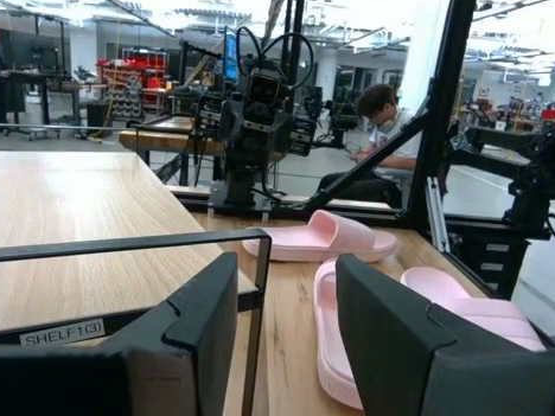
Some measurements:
### tool tip to the pink slide @ (493, 314), in tool frame
Measure in cm.
right: 22.3 cm, down: 17.4 cm, forward: 22.2 cm

